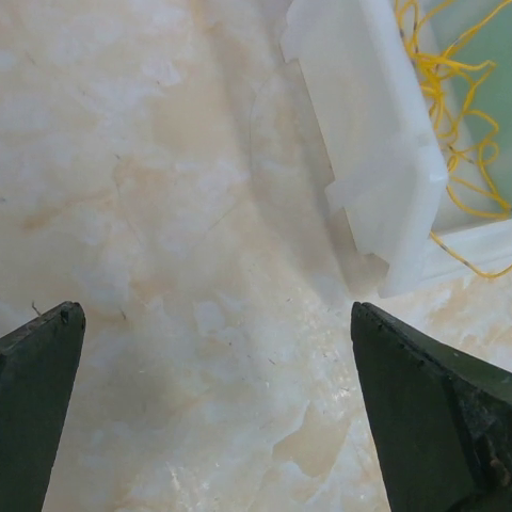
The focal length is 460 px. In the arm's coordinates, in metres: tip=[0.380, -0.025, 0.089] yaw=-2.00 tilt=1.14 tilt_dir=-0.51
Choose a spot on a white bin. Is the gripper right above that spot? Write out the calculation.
White bin: at (368, 159)
Going straight down, the gripper lands at: (189, 335)
Gap right in the picture ≈ 0.074 m
Gap up in the picture ≈ 0.076 m
Picture right, in the arm's axes = (cos(yaw), sin(yaw)) = (cos(-2.00), sin(-2.00)) = (-0.416, -0.909)
Picture up, in the arm's axes = (-sin(yaw), cos(yaw)) = (0.909, -0.416)
Move = gap right * picture right + gap up * picture up = 0.074 * (-0.416, -0.909) + 0.076 * (0.909, -0.416) = (0.038, -0.099) m
New position = tip + move = (0.380, -0.025) + (0.038, -0.099) = (0.418, -0.124) m
Length of the move = sqrt(0.038^2 + (-0.099)^2) = 0.106 m
Lined up (within 0.02 m)? 0.106 >= 0.02, so no
